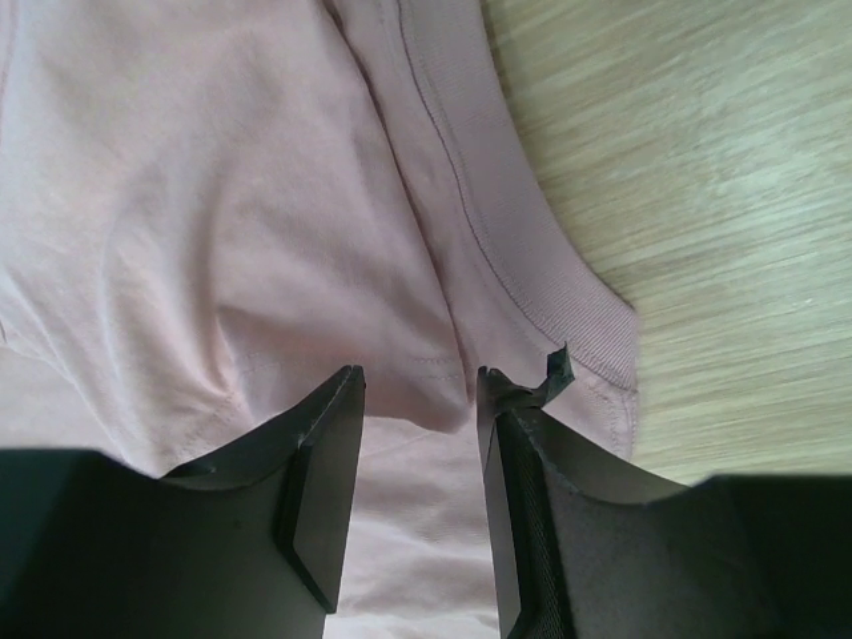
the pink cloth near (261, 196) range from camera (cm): 17.6
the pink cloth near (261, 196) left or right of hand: left
